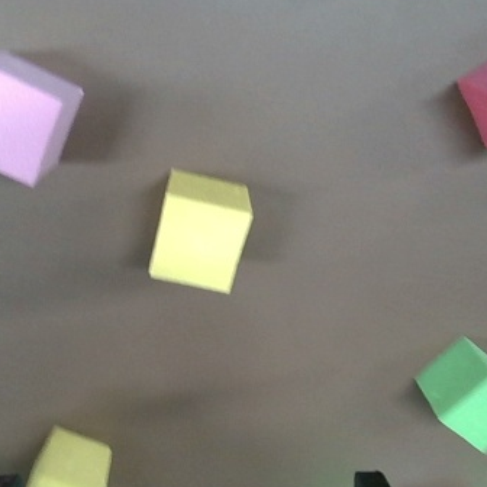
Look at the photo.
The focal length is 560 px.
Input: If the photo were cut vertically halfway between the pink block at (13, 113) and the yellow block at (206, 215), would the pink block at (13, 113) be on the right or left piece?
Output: left
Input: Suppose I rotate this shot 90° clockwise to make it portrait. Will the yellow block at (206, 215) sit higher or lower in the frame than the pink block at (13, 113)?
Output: lower
